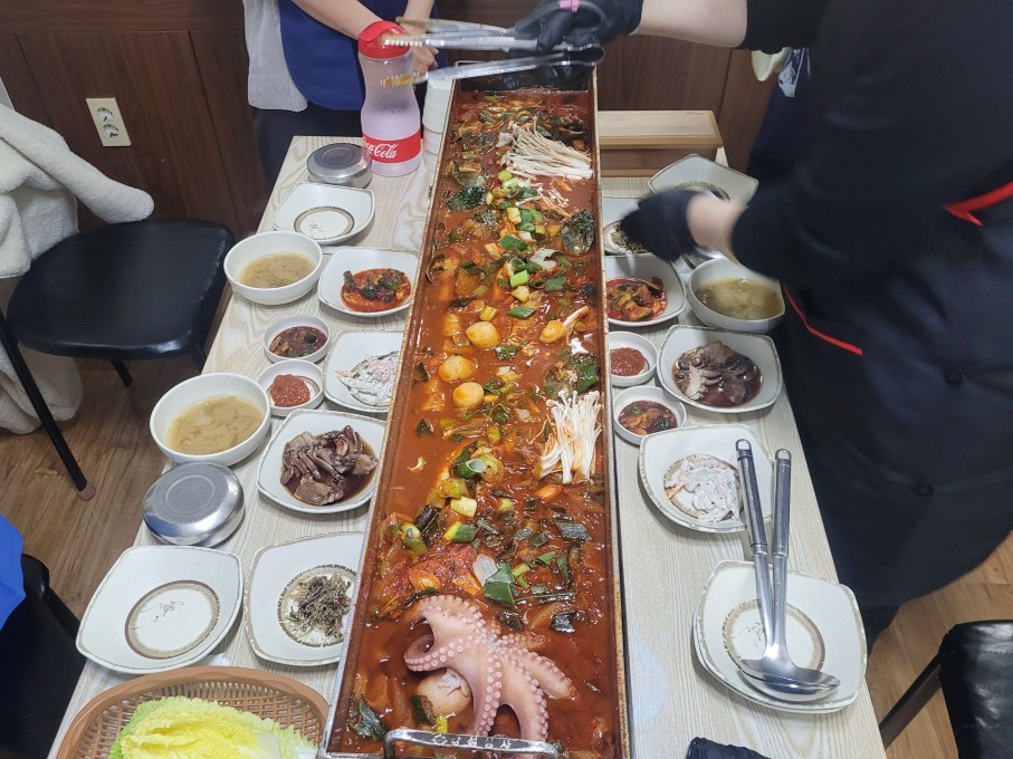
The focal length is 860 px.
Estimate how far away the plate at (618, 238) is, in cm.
125.9
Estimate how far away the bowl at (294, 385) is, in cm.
105.1
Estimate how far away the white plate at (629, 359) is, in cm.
106.2
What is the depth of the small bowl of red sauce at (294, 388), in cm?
105.1
